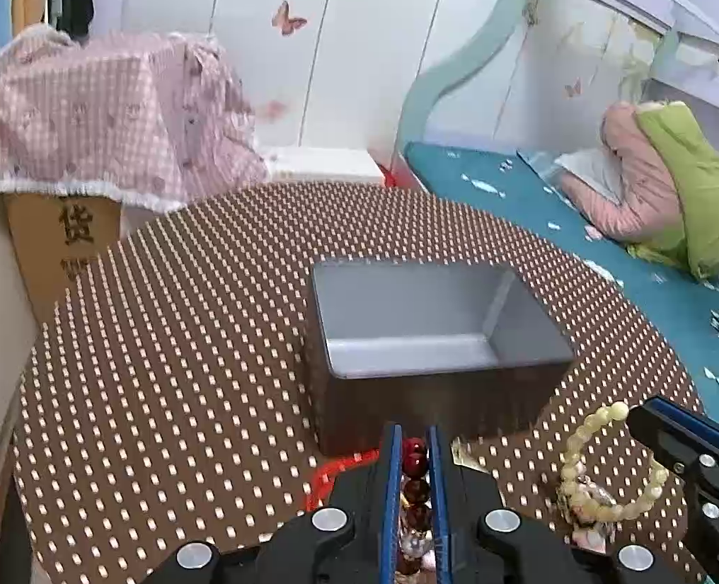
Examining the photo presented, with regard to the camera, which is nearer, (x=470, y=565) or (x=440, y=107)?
(x=470, y=565)

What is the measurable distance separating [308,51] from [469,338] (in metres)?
1.436

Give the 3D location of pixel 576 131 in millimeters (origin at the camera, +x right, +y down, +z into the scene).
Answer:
(959, -756, 1706)

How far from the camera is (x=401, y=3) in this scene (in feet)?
4.351

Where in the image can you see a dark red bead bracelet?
(415, 494)

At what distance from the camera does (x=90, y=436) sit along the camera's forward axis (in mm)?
210

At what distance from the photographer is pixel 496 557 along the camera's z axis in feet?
0.198

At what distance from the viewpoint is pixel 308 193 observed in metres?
0.501

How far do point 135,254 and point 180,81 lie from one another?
86.2cm

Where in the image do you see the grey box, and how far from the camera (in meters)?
(435,331), 0.313 meters

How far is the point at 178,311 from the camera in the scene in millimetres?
309

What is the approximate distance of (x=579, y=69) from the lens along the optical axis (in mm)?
1527

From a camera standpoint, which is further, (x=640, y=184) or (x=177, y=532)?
(x=640, y=184)

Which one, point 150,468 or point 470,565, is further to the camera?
point 150,468

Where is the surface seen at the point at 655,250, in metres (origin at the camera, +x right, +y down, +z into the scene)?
(0.960, -0.155, 1.181)

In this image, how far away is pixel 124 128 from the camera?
776mm

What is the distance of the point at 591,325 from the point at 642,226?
106.0cm

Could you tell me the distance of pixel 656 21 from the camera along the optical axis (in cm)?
135.0

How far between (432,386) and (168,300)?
0.722ft
